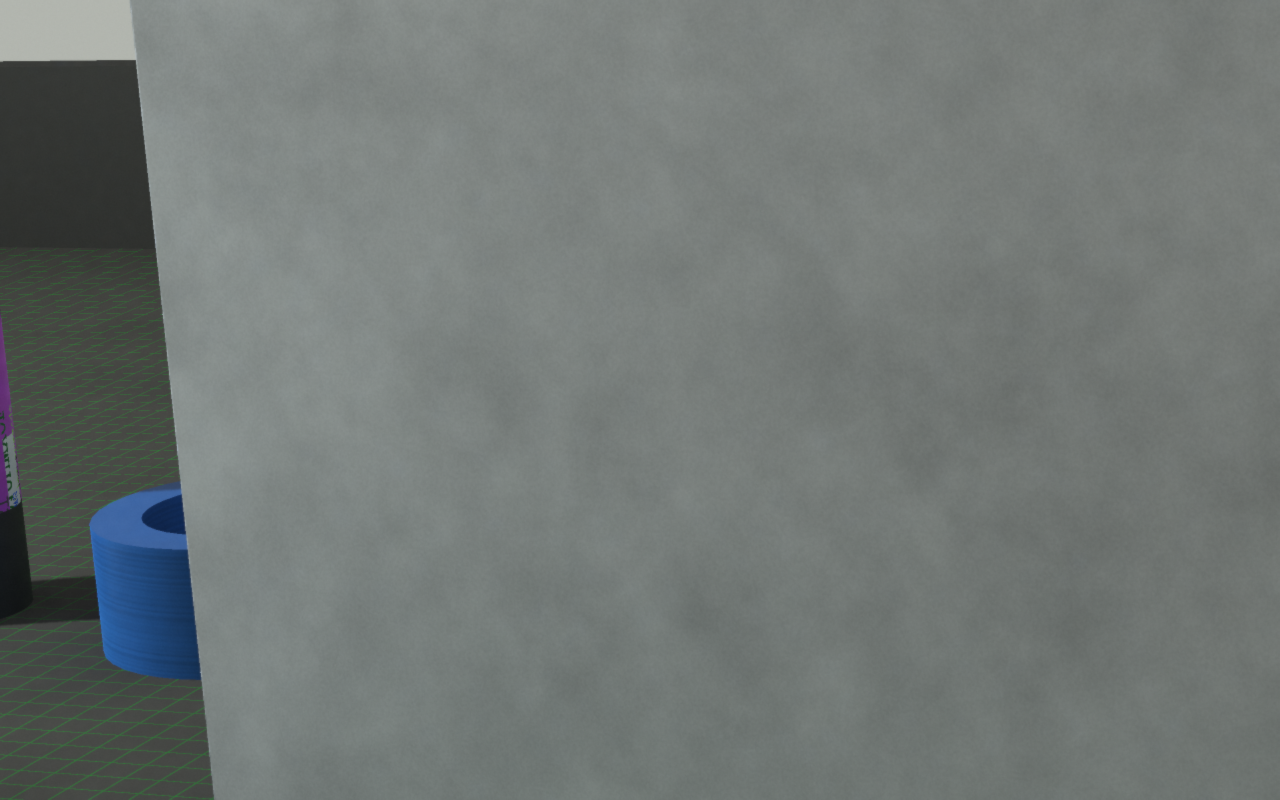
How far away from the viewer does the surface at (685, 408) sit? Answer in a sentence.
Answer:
Seen from the camera, the surface at (685, 408) lies at a depth of 1142 millimeters.
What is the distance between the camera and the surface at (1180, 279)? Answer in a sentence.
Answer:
The surface at (1180, 279) lies at roughly 1044 millimeters from the camera.
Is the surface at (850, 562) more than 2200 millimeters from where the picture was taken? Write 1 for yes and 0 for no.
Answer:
0
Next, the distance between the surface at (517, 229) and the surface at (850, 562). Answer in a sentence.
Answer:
Measured point to point, the surface at (517, 229) and the surface at (850, 562) are 132 millimeters apart.
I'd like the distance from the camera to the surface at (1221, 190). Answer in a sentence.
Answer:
Seen from the camera, the surface at (1221, 190) lies at a depth of 1032 millimeters.
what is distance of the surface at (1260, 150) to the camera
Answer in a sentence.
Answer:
By my estimate, the surface at (1260, 150) is 1023 millimeters from the camera.
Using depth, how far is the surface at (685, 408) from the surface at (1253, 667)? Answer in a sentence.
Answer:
The real-world distance between the surface at (685, 408) and the surface at (1253, 667) is approximately 175 millimeters.
